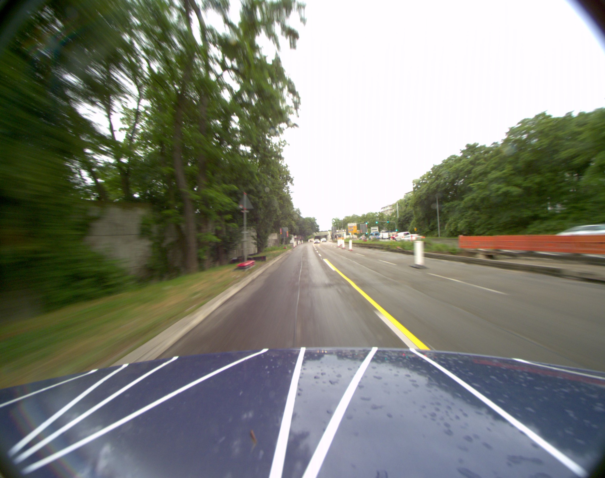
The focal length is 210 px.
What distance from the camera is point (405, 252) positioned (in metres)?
19.2

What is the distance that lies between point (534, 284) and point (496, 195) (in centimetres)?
2807

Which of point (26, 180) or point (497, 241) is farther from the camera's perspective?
point (497, 241)

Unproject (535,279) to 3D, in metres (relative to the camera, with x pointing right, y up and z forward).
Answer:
(8.30, -1.36, 7.59)

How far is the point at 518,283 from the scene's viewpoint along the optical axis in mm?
6695

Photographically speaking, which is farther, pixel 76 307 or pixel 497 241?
pixel 497 241

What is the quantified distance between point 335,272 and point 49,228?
9.83 meters

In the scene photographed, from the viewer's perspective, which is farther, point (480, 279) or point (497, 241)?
point (497, 241)

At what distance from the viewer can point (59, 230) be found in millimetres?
6025

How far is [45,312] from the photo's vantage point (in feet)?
18.5

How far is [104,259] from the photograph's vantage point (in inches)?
297

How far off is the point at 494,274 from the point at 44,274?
50.1 ft

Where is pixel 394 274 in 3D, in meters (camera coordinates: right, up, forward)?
(4.02, -1.46, 9.40)

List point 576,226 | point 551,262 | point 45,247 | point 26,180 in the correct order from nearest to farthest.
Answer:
1. point 26,180
2. point 45,247
3. point 551,262
4. point 576,226

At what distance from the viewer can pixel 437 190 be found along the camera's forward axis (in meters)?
44.6

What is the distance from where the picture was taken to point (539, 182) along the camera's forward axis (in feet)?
83.1

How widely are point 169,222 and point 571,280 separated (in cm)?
1833

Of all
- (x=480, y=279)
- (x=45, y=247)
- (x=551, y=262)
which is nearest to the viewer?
(x=45, y=247)

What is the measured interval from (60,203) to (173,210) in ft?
28.7

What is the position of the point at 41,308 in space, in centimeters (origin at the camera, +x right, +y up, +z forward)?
(-692, -178, 561)

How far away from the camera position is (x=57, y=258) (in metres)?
5.97

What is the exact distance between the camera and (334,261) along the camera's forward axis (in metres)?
15.3

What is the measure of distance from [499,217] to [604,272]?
30.8 meters
